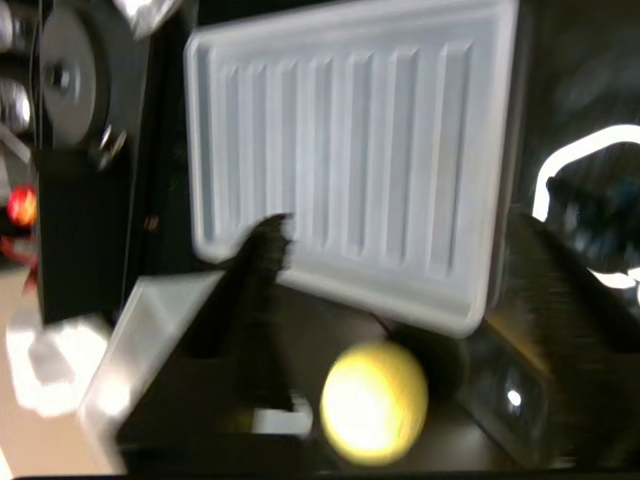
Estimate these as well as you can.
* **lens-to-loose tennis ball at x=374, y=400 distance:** 10 in
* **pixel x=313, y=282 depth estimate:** 13 in
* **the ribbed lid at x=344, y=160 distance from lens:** 12 in
